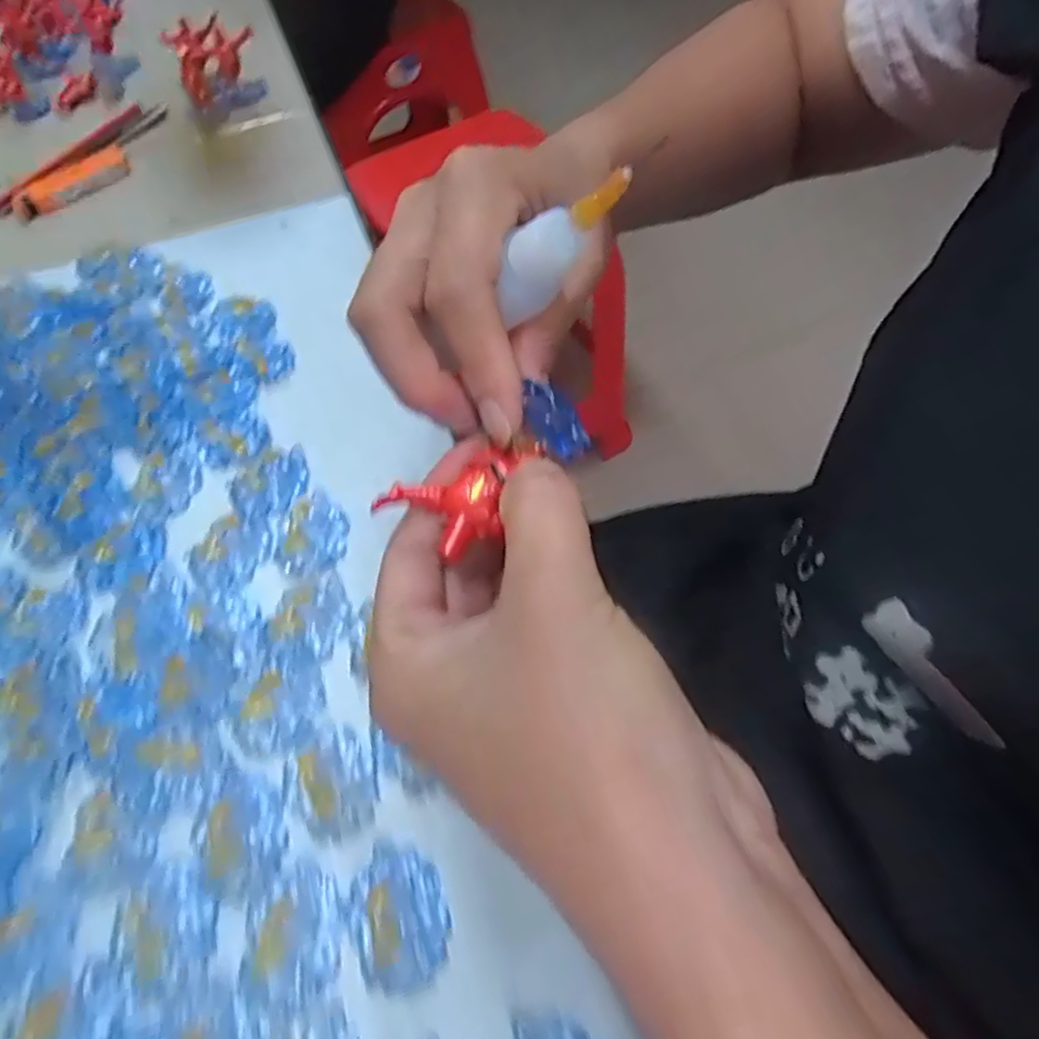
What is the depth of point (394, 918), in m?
0.21
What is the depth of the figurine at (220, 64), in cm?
52.1
